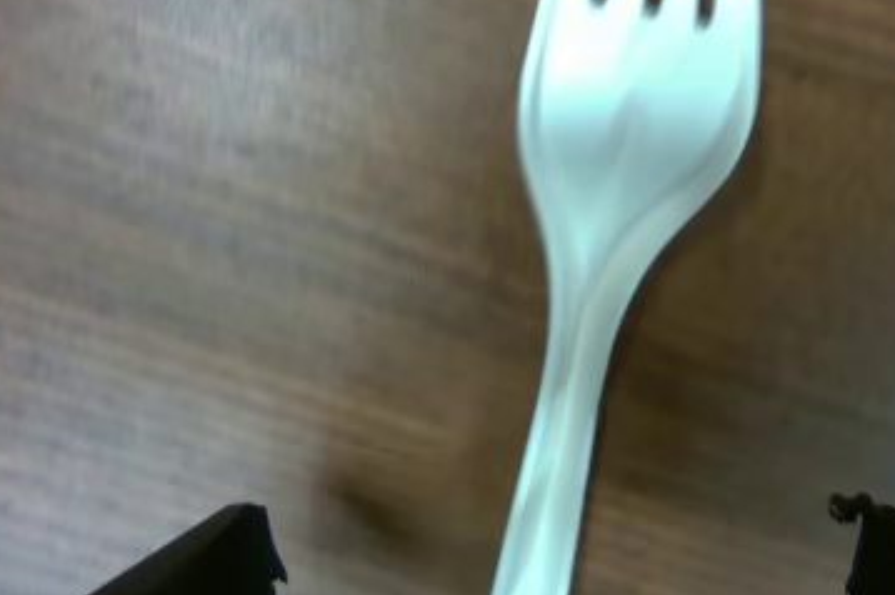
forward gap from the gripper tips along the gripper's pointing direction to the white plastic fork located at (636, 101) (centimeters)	3.2
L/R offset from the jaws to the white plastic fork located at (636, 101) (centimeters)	right 1.0
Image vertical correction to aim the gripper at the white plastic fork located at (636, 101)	up
